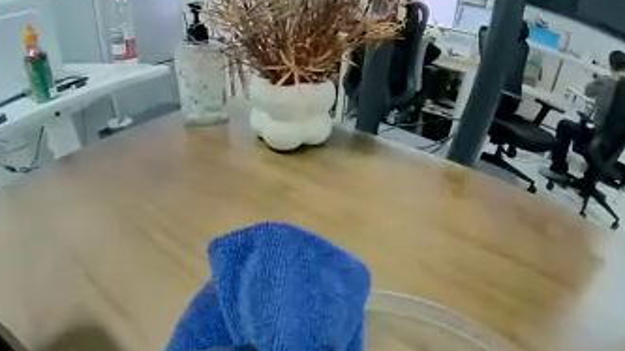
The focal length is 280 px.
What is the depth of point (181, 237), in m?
0.22
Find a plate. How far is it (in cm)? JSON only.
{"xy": [473, 348], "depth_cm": 14.6}
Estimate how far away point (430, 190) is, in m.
0.29
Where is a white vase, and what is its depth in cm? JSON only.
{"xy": [293, 111], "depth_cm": 31.4}
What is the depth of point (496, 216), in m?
0.26
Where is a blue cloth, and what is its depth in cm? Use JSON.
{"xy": [286, 278], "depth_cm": 10.9}
